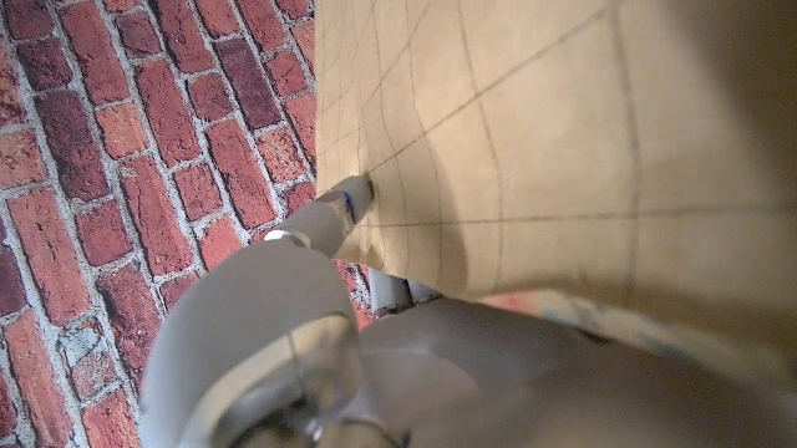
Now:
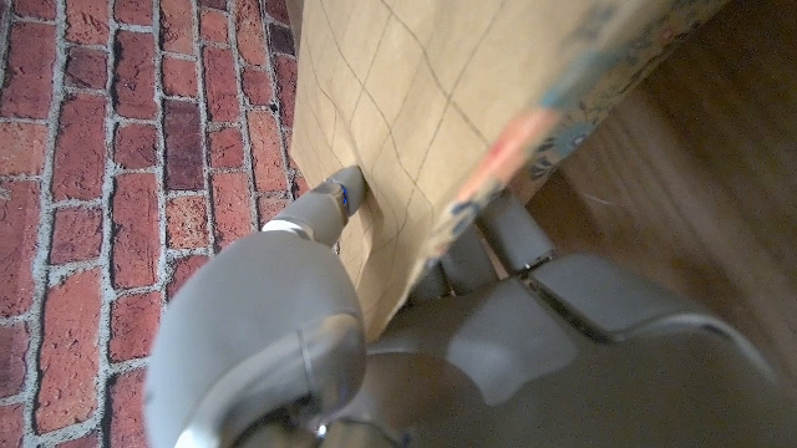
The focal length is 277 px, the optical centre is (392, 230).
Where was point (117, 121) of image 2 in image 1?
[185, 79]
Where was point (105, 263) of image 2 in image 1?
[230, 209]
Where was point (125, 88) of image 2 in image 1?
[177, 45]
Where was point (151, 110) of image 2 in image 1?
[207, 58]
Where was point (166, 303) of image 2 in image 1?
hidden
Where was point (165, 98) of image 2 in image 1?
[214, 42]
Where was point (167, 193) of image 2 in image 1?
[253, 133]
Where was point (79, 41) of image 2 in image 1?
[119, 9]
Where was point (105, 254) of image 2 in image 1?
[227, 202]
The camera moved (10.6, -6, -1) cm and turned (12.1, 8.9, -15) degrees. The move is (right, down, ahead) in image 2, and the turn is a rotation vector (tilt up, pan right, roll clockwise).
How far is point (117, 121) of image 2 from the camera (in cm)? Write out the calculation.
Match in image 1: (185, 79)
Lens distortion: small, but non-square pixels can throw off triangulation
Estimated depth ≈ 47.6 cm
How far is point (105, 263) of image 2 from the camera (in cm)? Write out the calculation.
Match in image 1: (230, 209)
Lens distortion: small
With the camera's turn undone = (230, 209) rotated by (-12.1, -8.9, 15) degrees = (173, 216)
Shift in x = 173 - 105 = 68 px
Pixels from centre = 173 - 392 = -219 px
Depth = (focal length · move right - pixels from centre · move ahead) / shift = (277 · 10.6 - (-219) · (-1)) / 68 = (2936.2 - 219) / 68 = 2717.2 / 68 = 40.0 cm
